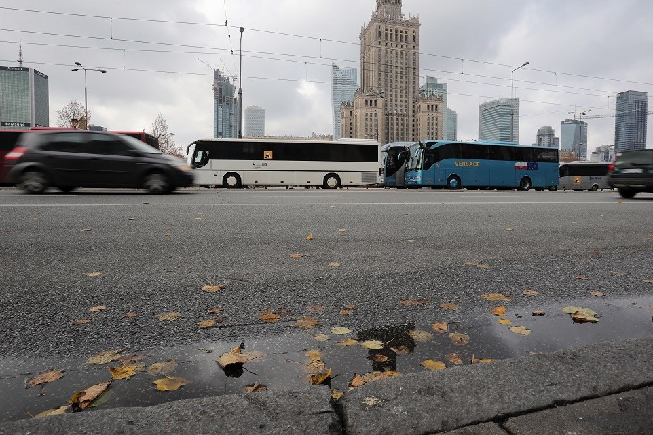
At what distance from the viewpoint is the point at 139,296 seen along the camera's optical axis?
112 inches

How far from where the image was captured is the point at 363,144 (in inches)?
1002

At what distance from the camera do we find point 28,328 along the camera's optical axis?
7.70ft

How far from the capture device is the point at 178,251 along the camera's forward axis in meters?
4.13

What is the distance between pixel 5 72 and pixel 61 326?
94904 mm

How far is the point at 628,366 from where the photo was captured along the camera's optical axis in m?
1.72

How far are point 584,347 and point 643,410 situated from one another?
1.60 feet

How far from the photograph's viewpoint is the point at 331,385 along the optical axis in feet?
5.91

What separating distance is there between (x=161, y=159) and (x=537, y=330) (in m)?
11.6

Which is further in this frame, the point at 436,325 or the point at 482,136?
the point at 482,136

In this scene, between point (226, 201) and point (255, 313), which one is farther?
point (226, 201)

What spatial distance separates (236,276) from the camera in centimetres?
327

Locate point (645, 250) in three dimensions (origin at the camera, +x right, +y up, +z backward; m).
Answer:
(3.44, -0.35, -4.39)

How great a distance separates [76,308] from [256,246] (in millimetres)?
1932

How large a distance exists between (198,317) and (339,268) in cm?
135

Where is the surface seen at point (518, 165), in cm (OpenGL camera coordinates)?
(1233, 336, -2637)

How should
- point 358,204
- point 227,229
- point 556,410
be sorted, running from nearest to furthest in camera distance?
point 556,410, point 227,229, point 358,204

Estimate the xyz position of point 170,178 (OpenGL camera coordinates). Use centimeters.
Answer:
(-439, 111, -1221)

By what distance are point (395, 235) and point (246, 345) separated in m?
3.16

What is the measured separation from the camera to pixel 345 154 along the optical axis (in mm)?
25299

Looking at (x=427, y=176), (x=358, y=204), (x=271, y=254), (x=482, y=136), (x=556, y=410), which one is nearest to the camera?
(x=556, y=410)

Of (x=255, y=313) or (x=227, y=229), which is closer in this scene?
(x=255, y=313)

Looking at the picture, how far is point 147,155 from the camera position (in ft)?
39.7
